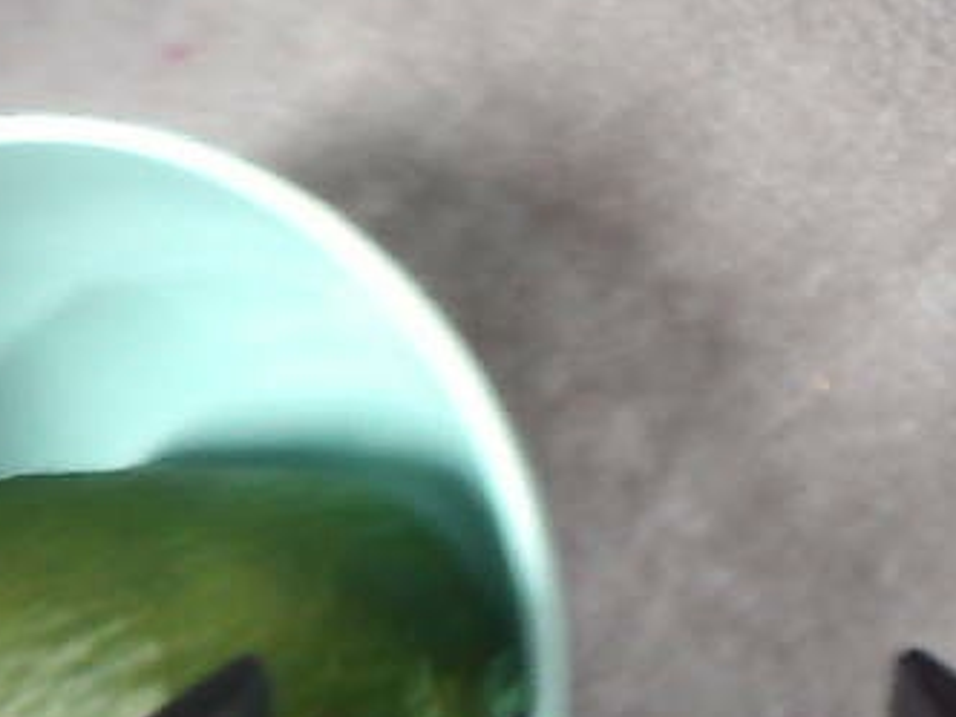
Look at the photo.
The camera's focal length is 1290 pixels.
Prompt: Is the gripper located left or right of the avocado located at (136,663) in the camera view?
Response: right

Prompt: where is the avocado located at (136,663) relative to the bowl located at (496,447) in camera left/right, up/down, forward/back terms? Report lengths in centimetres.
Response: 3.9 centimetres left; 2.4 centimetres down; 1.0 centimetres forward

